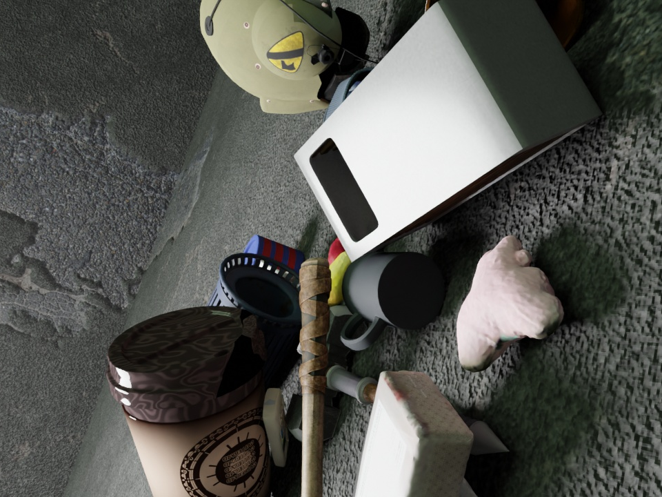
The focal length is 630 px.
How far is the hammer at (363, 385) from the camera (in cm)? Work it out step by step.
Opposite edges: (331, 306), (507, 452)
Physical size across the view ≈ 20.9 cm
Size in the image = √((507 − 331)² + (452 − 306)²) = 229 px
Depth = focal length × physical size / size in the image = 630 × 20.9 / 229 = 57.5 cm
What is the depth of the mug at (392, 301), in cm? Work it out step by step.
Opposite edges: (342, 296), (445, 296)
Physical size across the view ≈ 9.8 cm
Size in the image = 445 − 342 = 103 px
Depth = focal length × physical size / size in the image = 630 × 9.8 / 103 = 59.9 cm
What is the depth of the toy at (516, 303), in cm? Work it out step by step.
Opposite edges: (458, 357), (561, 303)
Physical size across the view ≈ 8.7 cm
Size in the image = √((561 − 458)² + (357 − 303)²) = 116 px
Depth = focal length × physical size / size in the image = 630 × 8.7 / 116 = 47.2 cm
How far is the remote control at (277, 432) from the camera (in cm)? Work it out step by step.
Opposite edges: (270, 387), (280, 467)
Physical size across the view ≈ 9.1 cm
Size in the image = √((280 − 270)² + (467 − 387)²) = 81 px
Depth = focal length × physical size / size in the image = 630 × 9.1 / 81 = 70.8 cm
